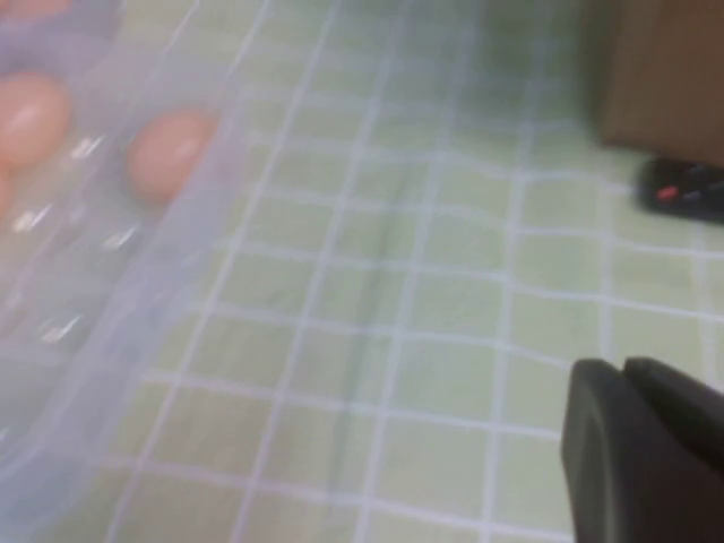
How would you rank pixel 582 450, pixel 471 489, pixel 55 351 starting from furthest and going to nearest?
pixel 55 351
pixel 471 489
pixel 582 450

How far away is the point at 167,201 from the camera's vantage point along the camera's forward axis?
35.9 centimetres

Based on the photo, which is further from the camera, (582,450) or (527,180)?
(527,180)

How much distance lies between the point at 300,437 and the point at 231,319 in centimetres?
7.3

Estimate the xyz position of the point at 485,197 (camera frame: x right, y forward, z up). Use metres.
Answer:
(0.074, 0.379, 0.045)

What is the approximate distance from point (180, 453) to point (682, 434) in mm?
239

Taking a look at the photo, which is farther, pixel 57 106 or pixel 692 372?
pixel 57 106

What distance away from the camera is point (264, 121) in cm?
42.3

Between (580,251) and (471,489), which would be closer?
(471,489)

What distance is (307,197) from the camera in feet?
1.26

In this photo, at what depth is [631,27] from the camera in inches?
14.64

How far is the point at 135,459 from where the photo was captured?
289 mm

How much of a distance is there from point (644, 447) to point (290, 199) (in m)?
0.31

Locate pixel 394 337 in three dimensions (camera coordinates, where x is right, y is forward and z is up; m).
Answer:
(0.020, 0.323, -0.028)

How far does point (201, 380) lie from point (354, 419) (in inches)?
2.87

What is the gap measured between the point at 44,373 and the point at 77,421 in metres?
0.03

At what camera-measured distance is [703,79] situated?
0.35 metres

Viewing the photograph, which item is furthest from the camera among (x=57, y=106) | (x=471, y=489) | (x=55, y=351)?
(x=57, y=106)

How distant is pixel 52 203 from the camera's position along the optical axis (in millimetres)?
381

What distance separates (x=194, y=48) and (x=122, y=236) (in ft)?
0.56

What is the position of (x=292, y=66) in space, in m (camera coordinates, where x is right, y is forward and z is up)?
(-0.040, 0.456, 0.142)

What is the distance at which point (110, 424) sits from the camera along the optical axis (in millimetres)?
300

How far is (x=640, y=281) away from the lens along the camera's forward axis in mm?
341
